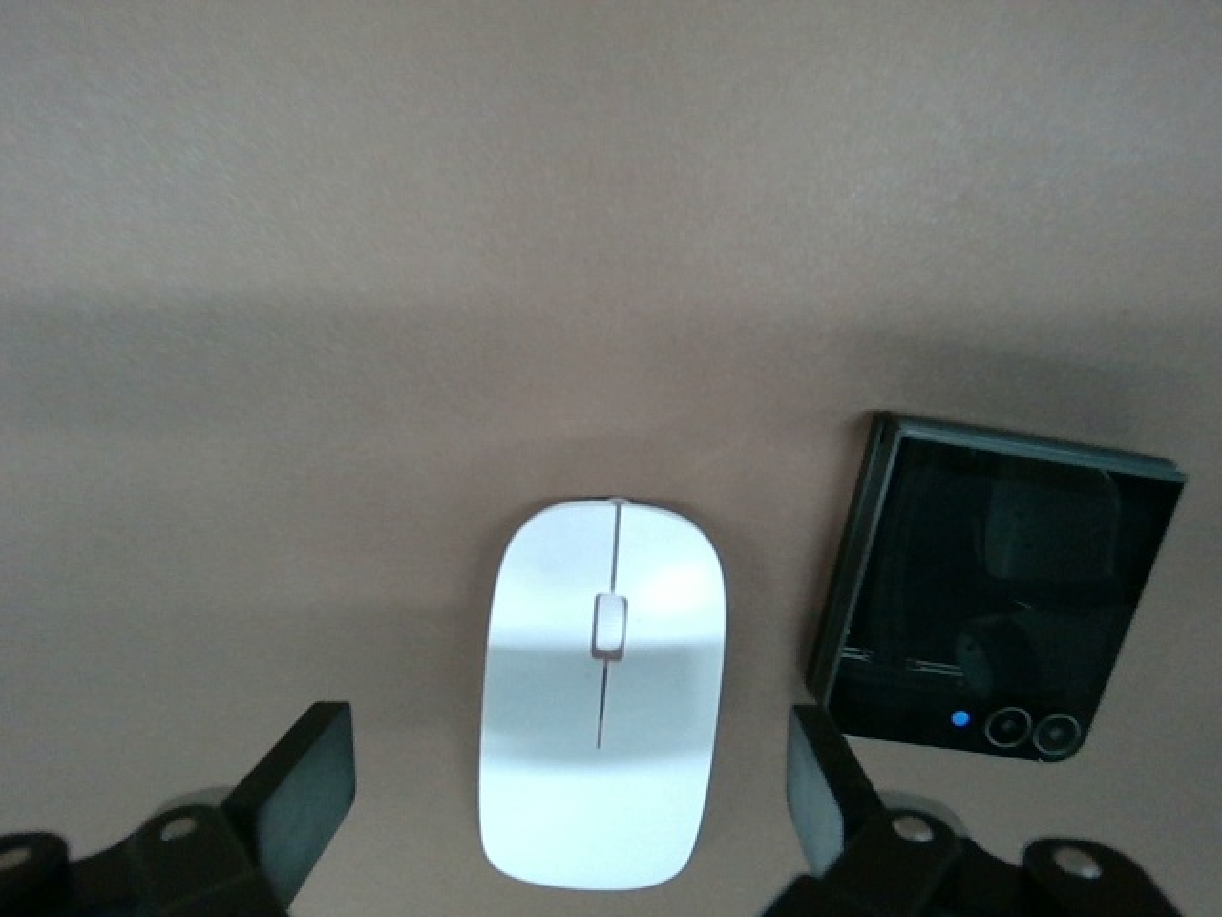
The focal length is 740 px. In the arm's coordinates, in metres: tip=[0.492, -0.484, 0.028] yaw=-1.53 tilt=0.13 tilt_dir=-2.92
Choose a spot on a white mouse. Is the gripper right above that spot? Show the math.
White mouse: at (606, 717)
Spot straight below the gripper: (572, 710)
Offset right in the image ≈ 0.008 m
Offset up in the image ≈ -0.001 m
Image right, in the arm's axes = (cos(yaw), sin(yaw)) = (cos(-1.53), sin(-1.53)) = (0.041, -0.999)
Image up, in the arm's axes = (-sin(yaw), cos(yaw)) = (0.999, 0.041)
Move = offset right × image right + offset up × image up = 0.008 × (0.041, -0.999) + (-0.001) × (0.999, 0.041) = (-0.001, -0.008) m
Target = tip + move = (0.492, -0.484) + (-0.001, -0.008) = (0.491, -0.492) m
Distance to move = √((-0.001)² + (-0.008)²) = 0.008 m
Lined up (within 0.02 m)? 0.008 < 0.02, so yes
